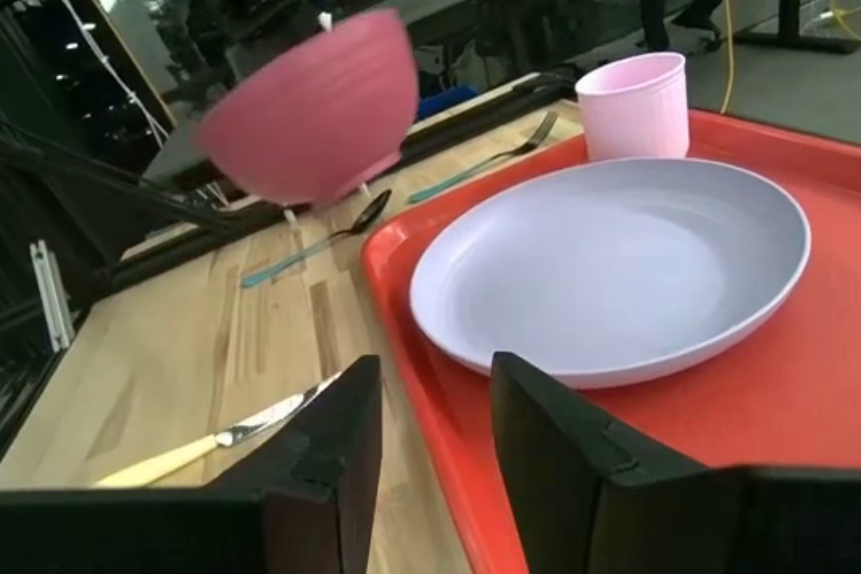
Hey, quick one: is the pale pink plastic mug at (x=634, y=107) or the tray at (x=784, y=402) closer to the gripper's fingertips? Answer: the tray
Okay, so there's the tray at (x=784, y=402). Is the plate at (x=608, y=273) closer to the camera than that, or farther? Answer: farther
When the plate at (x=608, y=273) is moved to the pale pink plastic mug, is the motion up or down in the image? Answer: up
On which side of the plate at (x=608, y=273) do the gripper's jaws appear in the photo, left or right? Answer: left
